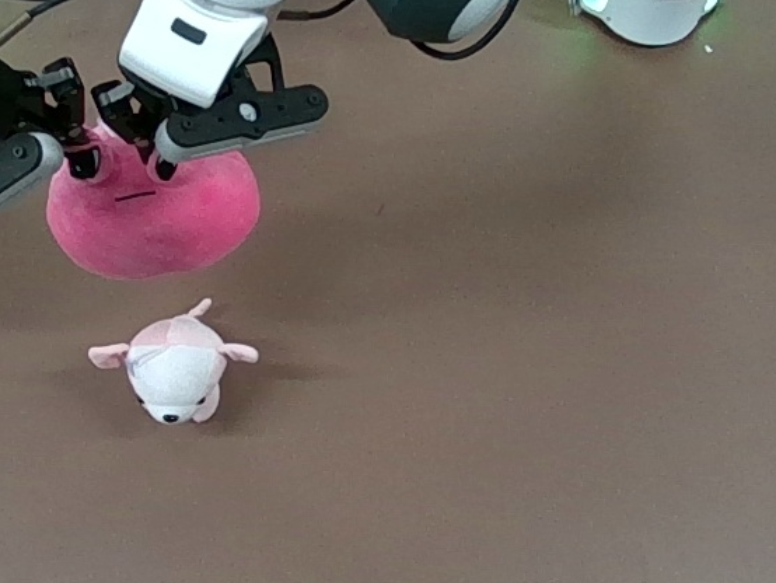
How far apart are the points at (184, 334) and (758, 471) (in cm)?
68.3
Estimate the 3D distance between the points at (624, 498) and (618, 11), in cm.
65.8
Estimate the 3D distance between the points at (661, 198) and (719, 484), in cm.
37.2
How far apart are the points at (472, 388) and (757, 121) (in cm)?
55.3
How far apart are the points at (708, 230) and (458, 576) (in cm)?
55.1
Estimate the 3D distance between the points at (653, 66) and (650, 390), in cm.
46.6
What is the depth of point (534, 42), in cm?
128.4
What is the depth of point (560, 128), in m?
1.236
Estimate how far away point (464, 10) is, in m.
0.528
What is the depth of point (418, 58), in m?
1.281
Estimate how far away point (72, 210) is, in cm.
82.4
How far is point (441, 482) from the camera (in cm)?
107.0
